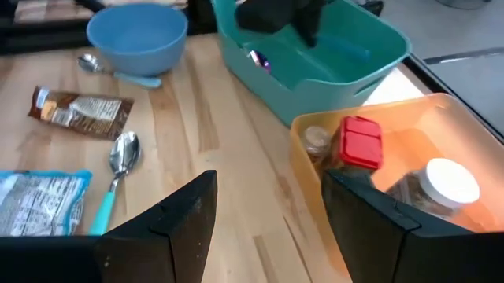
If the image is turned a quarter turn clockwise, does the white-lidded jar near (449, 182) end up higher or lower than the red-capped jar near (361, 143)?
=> lower
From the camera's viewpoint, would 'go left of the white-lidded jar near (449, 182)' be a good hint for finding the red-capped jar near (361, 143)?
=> yes
